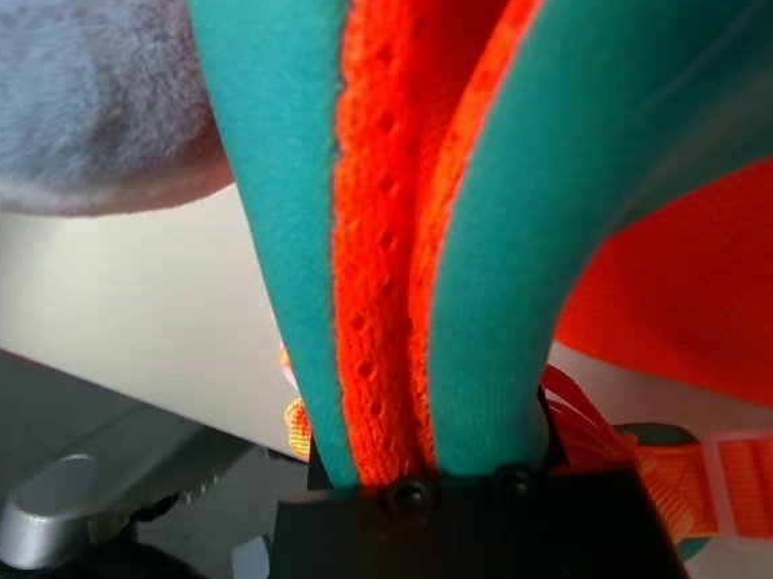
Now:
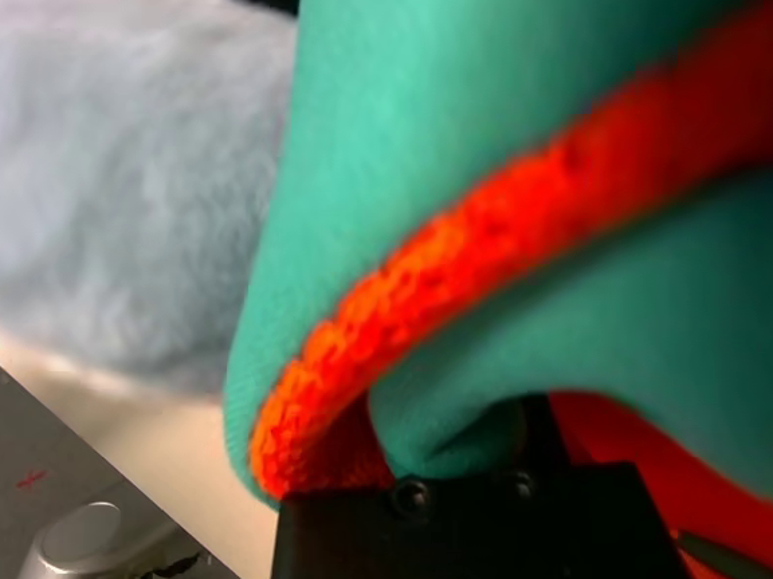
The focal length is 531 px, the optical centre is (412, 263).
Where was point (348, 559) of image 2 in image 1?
on the gripper
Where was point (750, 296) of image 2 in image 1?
out of view
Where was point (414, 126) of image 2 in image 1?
out of view
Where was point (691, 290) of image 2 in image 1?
out of view
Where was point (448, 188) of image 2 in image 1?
out of view
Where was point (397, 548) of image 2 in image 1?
on the gripper
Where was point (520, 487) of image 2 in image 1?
on the gripper
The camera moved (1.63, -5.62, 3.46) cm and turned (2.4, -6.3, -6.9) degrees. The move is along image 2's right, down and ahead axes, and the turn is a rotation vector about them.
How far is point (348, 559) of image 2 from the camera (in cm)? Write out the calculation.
Match in image 1: it moves with the camera, so can't triangulate
Depth by eye ~ 6.7 cm
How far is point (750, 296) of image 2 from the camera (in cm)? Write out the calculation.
Match in image 1: out of view, so can't triangulate
Depth by eye ~ 4.9 cm
